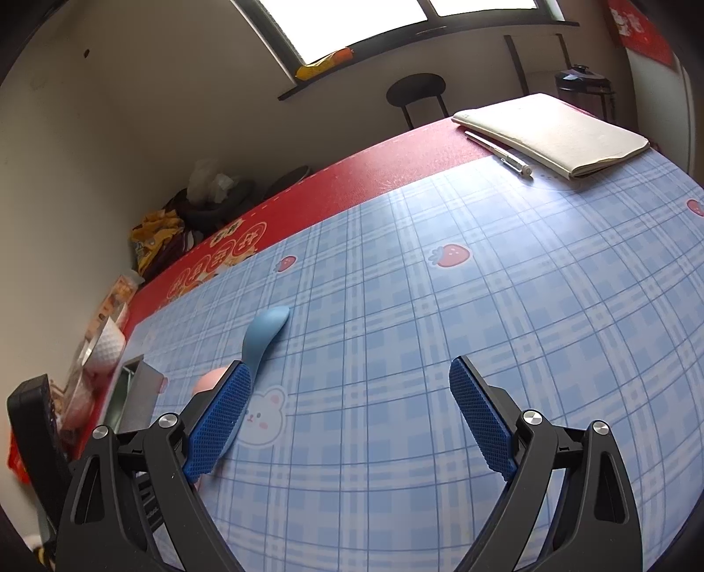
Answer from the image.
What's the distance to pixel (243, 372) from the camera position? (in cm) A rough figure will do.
10
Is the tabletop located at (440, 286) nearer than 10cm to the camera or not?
Nope.
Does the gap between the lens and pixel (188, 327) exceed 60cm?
Nope.
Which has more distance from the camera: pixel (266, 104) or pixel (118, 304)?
pixel (266, 104)
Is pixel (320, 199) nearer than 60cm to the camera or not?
Yep.
